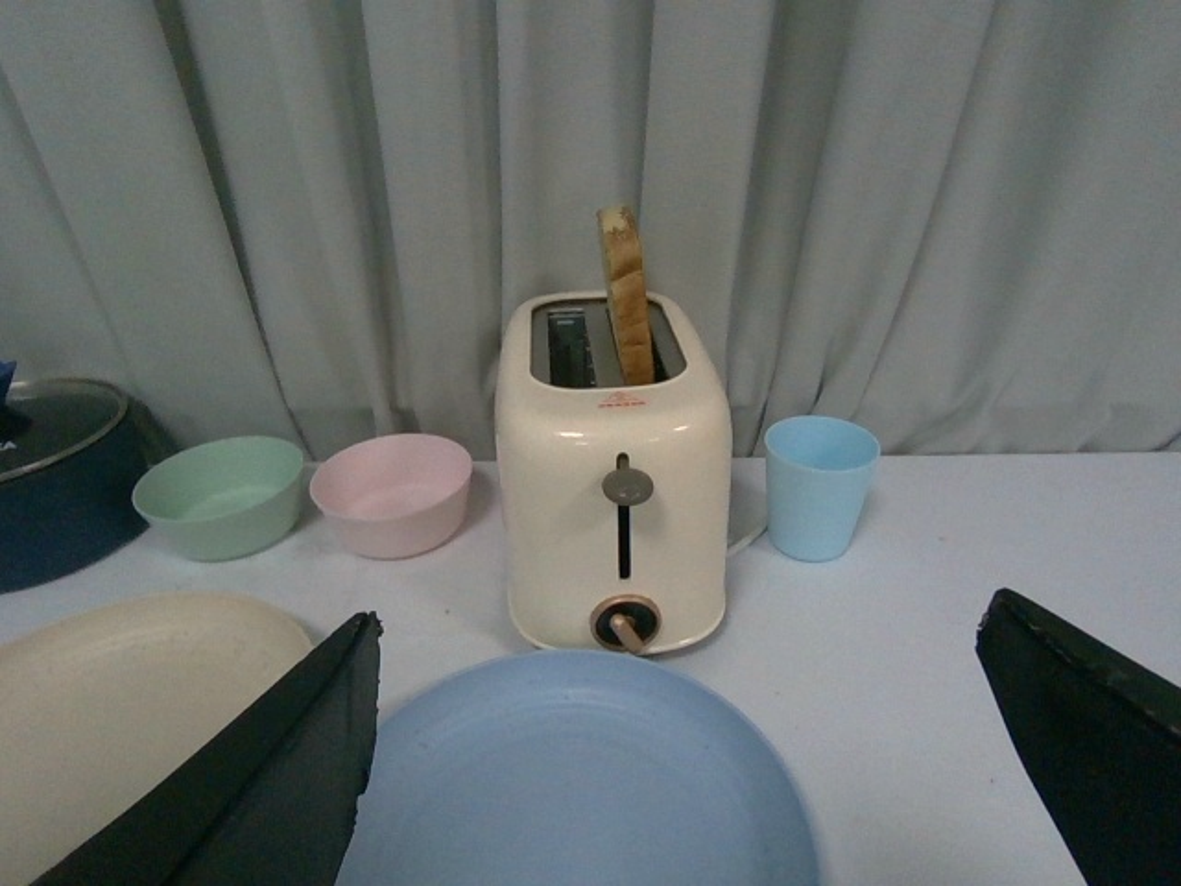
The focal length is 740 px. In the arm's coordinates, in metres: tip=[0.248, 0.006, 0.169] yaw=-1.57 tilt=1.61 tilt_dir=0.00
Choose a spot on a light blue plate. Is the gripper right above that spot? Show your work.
Light blue plate: pixel (576, 778)
Going straight down, the gripper lands: below the image
Offset right in the image: about -0.023 m
Offset up in the image: about 0.174 m
Image right, in the arm's axes = (cos(yaw), sin(yaw)) = (cos(-1.57), sin(-1.57)) = (0.001, -1.000)
Image up, in the arm's axes = (-sin(yaw), cos(yaw)) = (1.000, 0.001)
Move = offset right * image right + offset up * image up = -0.023 * (0.001, -1.000) + 0.174 * (1.000, 0.001) = (0.174, 0.023) m
Target = tip + move = (0.248, 0.006) + (0.174, 0.023) = (0.422, 0.029) m
Distance to move = sqrt(0.174^2 + 0.023^2) = 0.176 m
Lined up (within 0.02 m)? 0.176 >= 0.02, so no
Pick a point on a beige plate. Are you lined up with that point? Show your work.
Beige plate: pixel (130, 693)
Going straight down, the gripper lands: below the image
Offset right in the image: about -0.287 m
Offset up in the image: about 0.234 m
Image right, in the arm's axes = (cos(yaw), sin(yaw)) = (cos(-1.57), sin(-1.57)) = (0.001, -1.000)
Image up, in the arm's axes = (-sin(yaw), cos(yaw)) = (1.000, 0.001)
Move = offset right * image right + offset up * image up = -0.287 * (0.001, -1.000) + 0.234 * (1.000, 0.001) = (0.234, 0.287) m
Target = tip + move = (0.248, 0.006) + (0.234, 0.287) = (0.482, 0.293) m
Distance to move = sqrt(0.234^2 + 0.287^2) = 0.370 m
Lined up (within 0.02 m)? 0.370 >= 0.02, so no
